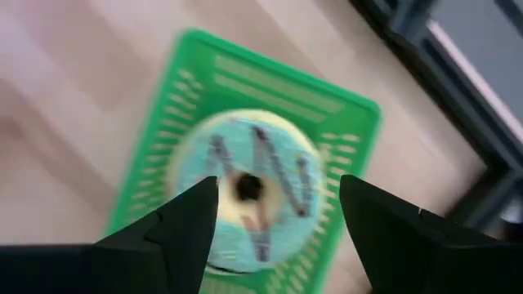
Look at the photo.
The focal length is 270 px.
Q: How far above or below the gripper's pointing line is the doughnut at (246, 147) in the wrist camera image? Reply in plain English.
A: Should be 8 mm up.
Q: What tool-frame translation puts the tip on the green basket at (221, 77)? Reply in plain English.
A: 31 mm to the left, 40 mm up and 45 mm forward in the gripper frame.
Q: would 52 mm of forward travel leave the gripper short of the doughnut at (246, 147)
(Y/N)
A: N
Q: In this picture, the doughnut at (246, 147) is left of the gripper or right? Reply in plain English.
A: Looks like left.
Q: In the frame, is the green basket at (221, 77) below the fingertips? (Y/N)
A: N.
